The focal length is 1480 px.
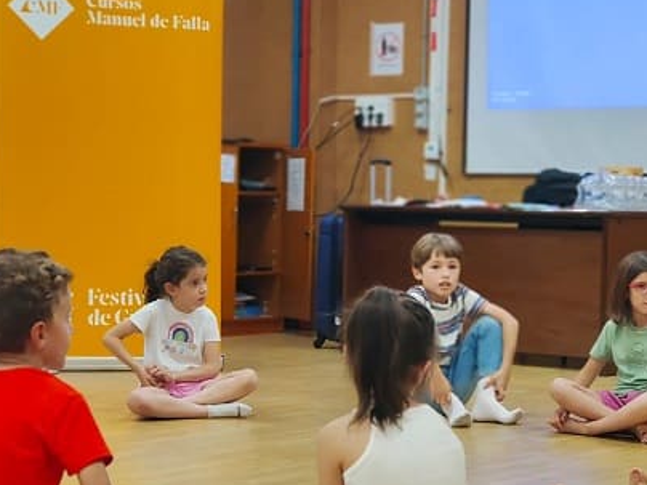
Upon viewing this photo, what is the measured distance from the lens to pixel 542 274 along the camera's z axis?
810cm

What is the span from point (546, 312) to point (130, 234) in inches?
94.7

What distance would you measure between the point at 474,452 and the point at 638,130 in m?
4.37

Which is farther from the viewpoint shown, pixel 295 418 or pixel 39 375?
pixel 295 418

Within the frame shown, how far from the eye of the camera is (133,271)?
23.1 feet

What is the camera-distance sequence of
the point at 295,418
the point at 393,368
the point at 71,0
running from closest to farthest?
the point at 393,368 < the point at 295,418 < the point at 71,0

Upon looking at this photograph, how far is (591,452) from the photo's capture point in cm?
499

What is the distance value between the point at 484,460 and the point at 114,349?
1.66 metres

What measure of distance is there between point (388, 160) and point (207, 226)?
297 centimetres

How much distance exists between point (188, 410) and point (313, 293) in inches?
159

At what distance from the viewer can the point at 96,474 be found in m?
2.66

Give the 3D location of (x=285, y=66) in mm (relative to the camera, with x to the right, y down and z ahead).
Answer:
(-259, -1213, 10274)

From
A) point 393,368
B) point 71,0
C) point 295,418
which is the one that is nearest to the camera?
point 393,368

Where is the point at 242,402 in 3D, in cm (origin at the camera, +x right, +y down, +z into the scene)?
(-33, 65, 604)

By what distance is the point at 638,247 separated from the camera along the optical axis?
782 cm

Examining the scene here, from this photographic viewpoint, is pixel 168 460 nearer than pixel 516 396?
Yes

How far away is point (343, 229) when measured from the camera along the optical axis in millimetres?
8912

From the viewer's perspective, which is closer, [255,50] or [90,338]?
[90,338]

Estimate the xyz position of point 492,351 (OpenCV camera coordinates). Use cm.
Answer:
(66, 42, 575)

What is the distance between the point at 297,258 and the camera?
382 inches

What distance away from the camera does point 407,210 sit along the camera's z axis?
28.0ft

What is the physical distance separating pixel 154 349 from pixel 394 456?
316 cm

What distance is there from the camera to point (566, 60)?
9142 mm
